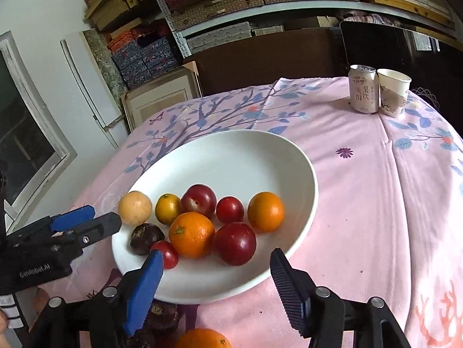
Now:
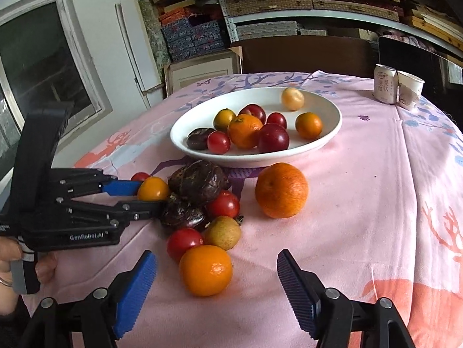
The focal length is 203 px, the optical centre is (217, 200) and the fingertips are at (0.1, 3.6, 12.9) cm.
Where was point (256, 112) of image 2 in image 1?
[202, 199]
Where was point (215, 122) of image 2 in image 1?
[158, 215]
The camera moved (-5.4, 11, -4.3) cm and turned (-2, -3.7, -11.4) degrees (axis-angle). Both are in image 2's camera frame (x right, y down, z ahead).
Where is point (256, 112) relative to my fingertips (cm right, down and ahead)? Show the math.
Same point in image 1: (202, 199)
Lens distortion: too large to triangulate
Depth ~ 25.7 cm
Right of the camera ~ 5.3 cm
Down from the camera ~ -12.1 cm
From the fingertips = (right, down, depth) - fingertips = (5.3, -12.1, 25.7) - (0.1, 3.6, 12.9) = (5.2, -15.7, 12.8) cm
Between the fingers? no
